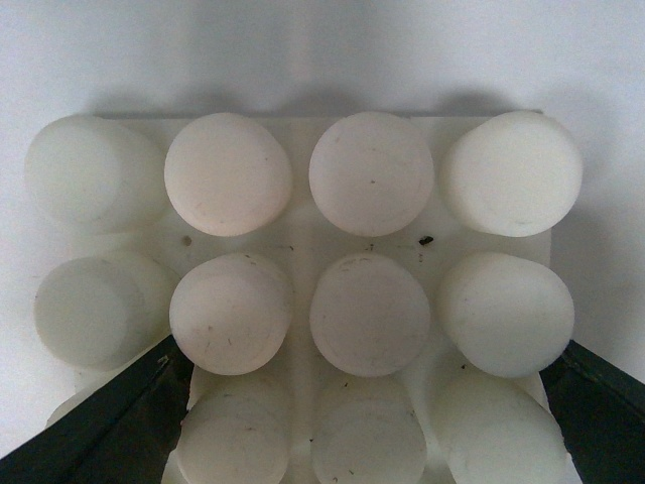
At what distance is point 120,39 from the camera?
108 mm

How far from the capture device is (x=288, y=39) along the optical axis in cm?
10.6

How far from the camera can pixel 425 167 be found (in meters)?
0.081

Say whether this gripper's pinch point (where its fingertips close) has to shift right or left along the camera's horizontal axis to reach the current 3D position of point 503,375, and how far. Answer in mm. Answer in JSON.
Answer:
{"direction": "right", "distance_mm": 30}

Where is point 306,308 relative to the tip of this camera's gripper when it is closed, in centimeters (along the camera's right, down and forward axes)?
(-1.2, -0.7, 0.0)

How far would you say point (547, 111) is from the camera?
4.09 inches

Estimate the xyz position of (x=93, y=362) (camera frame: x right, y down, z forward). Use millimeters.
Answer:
(-50, 25, 87)

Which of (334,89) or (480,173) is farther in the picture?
(334,89)

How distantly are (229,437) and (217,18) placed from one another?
10.4 centimetres

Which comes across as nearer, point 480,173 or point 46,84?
point 480,173

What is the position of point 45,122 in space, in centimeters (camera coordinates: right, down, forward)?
(-7.8, -3.5, 11.2)

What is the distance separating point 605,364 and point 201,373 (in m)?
0.088

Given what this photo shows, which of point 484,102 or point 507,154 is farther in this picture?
point 484,102

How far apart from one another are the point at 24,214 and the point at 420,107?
11.5 centimetres

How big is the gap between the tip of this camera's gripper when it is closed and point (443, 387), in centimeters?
2.6

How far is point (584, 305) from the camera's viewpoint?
0.110m

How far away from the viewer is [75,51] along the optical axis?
4.31 inches

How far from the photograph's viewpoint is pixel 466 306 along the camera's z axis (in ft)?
0.271

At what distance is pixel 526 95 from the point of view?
0.104m

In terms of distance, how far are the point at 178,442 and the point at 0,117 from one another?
0.103m

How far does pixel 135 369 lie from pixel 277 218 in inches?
1.78

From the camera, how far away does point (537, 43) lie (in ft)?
0.335

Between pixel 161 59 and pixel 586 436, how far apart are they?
135mm

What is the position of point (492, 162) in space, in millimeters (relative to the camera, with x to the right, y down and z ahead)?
(34, -17, 80)

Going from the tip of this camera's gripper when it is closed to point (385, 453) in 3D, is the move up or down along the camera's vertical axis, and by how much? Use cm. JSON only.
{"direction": "down", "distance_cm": 2.2}
